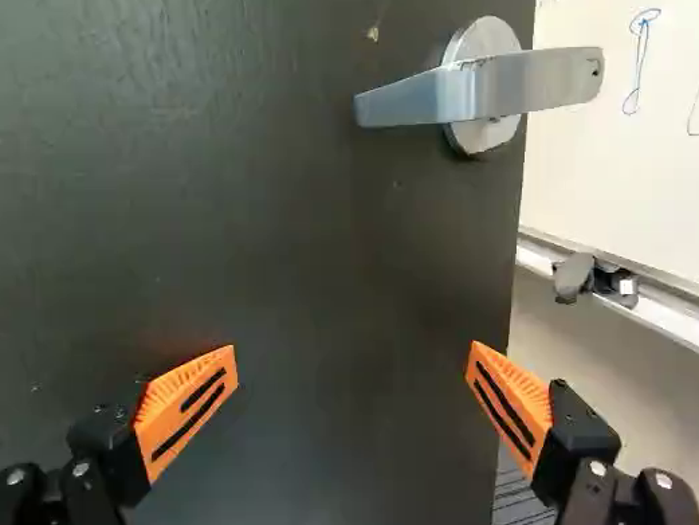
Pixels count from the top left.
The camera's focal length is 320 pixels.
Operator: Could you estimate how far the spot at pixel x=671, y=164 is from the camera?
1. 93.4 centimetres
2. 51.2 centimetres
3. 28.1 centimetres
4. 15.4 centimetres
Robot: 2
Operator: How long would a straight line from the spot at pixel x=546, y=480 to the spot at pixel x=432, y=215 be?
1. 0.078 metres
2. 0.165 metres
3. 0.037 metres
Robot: 2
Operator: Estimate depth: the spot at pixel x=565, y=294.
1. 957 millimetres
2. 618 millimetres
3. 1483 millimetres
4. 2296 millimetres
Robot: 2
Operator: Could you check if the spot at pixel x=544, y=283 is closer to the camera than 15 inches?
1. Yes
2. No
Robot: 2
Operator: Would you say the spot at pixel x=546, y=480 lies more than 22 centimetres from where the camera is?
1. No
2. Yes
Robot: 1
